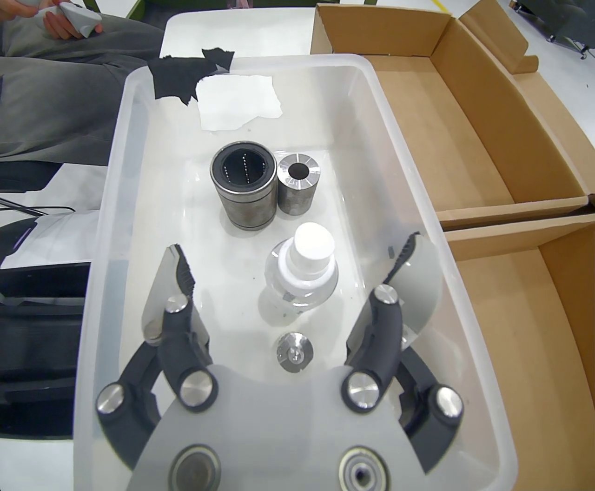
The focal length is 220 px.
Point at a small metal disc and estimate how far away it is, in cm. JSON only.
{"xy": [294, 352], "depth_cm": 18.1}
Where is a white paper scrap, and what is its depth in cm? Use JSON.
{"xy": [239, 99], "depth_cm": 19.8}
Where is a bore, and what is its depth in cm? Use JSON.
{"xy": [299, 170], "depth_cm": 19.9}
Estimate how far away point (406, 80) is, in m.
0.318
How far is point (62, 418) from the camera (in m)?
0.371
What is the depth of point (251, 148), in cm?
17.8
